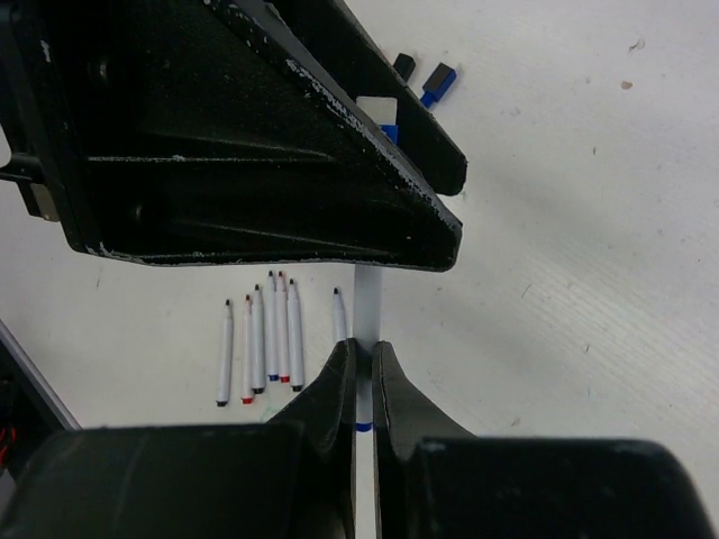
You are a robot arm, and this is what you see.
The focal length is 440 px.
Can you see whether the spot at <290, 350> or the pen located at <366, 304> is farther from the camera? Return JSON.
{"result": "spot at <290, 350>"}
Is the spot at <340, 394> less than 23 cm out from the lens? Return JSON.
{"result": true}
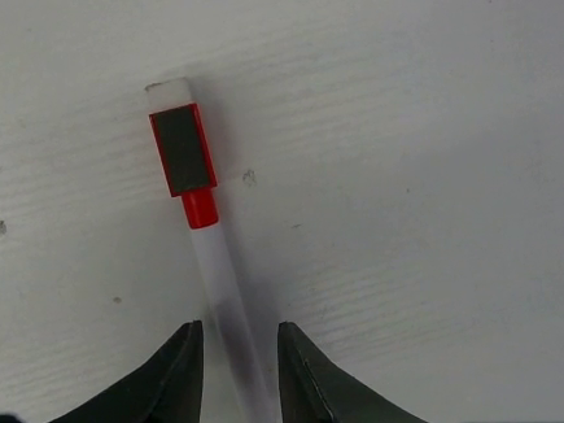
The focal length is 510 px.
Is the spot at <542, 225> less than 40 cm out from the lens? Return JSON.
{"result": true}
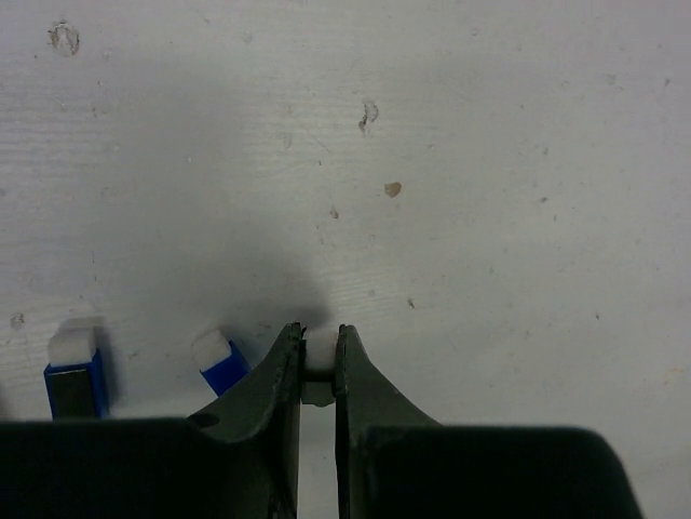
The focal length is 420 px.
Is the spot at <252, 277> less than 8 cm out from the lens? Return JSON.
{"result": false}
